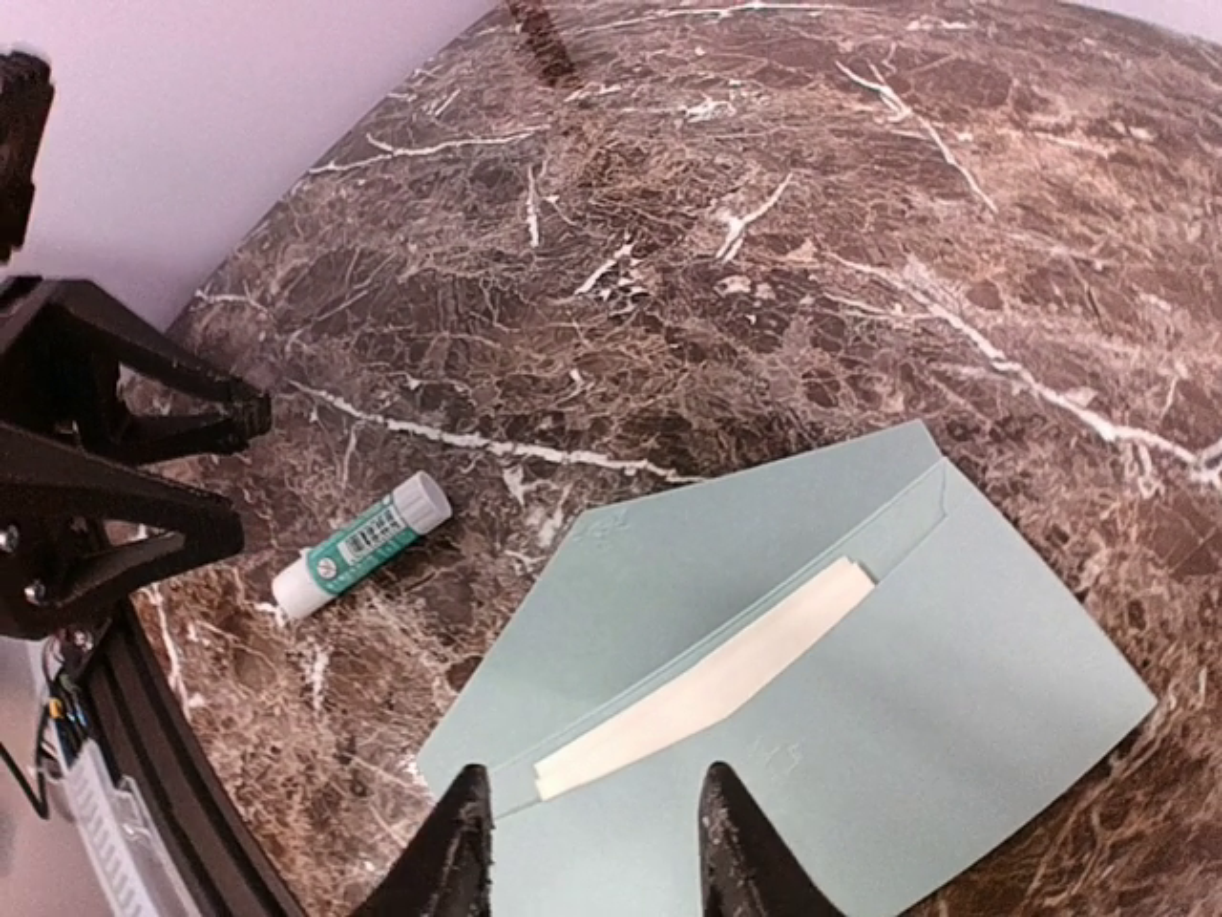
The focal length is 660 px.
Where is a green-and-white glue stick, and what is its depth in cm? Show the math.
Position in the image: (413, 507)
Edges: (345, 527), (373, 568)
Apparent size = sqrt((373 - 345)^2 + (568 - 527)^2) = 50 px
Actual size ≈ 2.1 cm
Depth = focal length * actual size / apparent size = 660 * 2.1 / 50 = 27.7 cm
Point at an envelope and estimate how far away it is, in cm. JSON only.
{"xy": [965, 692], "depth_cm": 16.3}
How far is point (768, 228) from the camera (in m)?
0.294
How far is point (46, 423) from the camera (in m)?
0.158
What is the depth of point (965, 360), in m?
0.223
